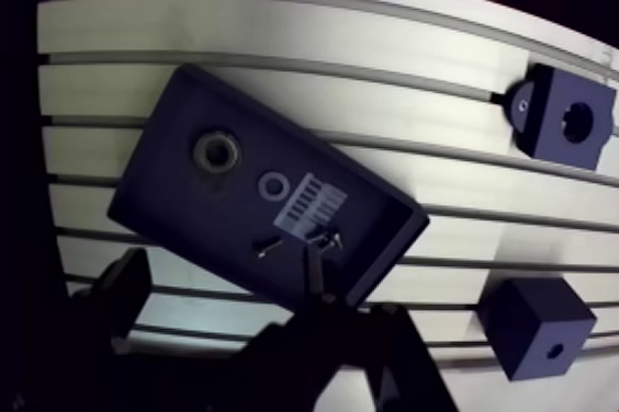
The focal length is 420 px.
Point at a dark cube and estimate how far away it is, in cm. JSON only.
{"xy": [538, 319], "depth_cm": 31.5}
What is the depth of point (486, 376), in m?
0.422
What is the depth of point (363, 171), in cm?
28.4
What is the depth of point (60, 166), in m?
0.302
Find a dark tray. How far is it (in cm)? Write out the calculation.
Location: (192, 204)
Edge pixels: (143, 136), (386, 274)
Size in pixels = √((386 - 143)² + (274 - 136)²) = 279 px
Actual size ≈ 20.9 cm
Depth = focal length × actual size / size in pixels = 420 × 20.9 / 279 = 31.5 cm
